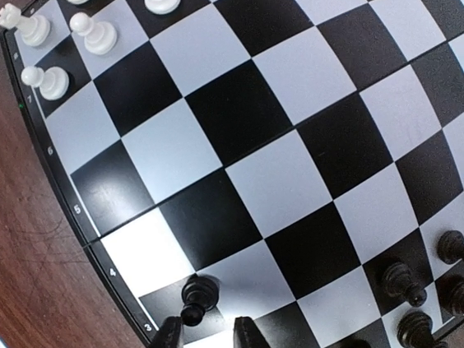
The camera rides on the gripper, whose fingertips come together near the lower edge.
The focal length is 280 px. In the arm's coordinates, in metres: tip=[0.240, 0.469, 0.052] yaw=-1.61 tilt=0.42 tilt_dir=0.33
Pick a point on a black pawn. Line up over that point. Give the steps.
Black pawn: at (399, 282)
Going straight down, the gripper lands at: (217, 307)
Gap right in the image: about 0.077 m
Gap up in the image: about 0.011 m
Image right, in the arm's axes = (cos(yaw), sin(yaw)) = (cos(-1.61), sin(-1.61)) = (-0.039, -0.999)
Image up, in the arm's axes = (-sin(yaw), cos(yaw)) = (0.999, -0.039)
Move = gap right * image right + gap up * image up = 0.077 * (-0.039, -0.999) + 0.011 * (0.999, -0.039) = (0.008, -0.077) m
New position = tip + move = (0.240, 0.469) + (0.008, -0.077) = (0.248, 0.392) m
Length of the move = sqrt(0.008^2 + (-0.077)^2) = 0.077 m
Lined up before the move (within 0.02 m)? 0.077 >= 0.02, so no
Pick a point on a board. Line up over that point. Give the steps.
Board: at (262, 140)
Going straight down, the gripper lands at: (217, 307)
Gap right in the image: about 0.018 m
Gap up in the image: about 0.069 m
Image right, in the arm's axes = (cos(yaw), sin(yaw)) = (cos(-1.61), sin(-1.61)) = (-0.039, -0.999)
Image up, in the arm's axes = (-sin(yaw), cos(yaw)) = (0.999, -0.039)
Move = gap right * image right + gap up * image up = 0.018 * (-0.039, -0.999) + 0.069 * (0.999, -0.039) = (0.068, -0.021) m
New position = tip + move = (0.240, 0.469) + (0.068, -0.021) = (0.308, 0.448) m
Length of the move = sqrt(0.068^2 + (-0.021)^2) = 0.071 m
Lined up before the move (within 0.02 m)? 0.071 >= 0.02, so no
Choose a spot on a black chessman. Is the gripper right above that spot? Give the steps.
Black chessman: at (415, 325)
Going straight down, the gripper lands at: (217, 307)
Gap right in the image: about 0.094 m
Gap up in the image: about -0.014 m
Image right, in the arm's axes = (cos(yaw), sin(yaw)) = (cos(-1.61), sin(-1.61)) = (-0.039, -0.999)
Image up, in the arm's axes = (-sin(yaw), cos(yaw)) = (0.999, -0.039)
Move = gap right * image right + gap up * image up = 0.094 * (-0.039, -0.999) + (-0.014) * (0.999, -0.039) = (-0.018, -0.093) m
New position = tip + move = (0.240, 0.469) + (-0.018, -0.093) = (0.222, 0.376) m
Length of the move = sqrt((-0.018)^2 + (-0.093)^2) = 0.095 m
Lined up (within 0.02 m)? 0.095 >= 0.02, so no
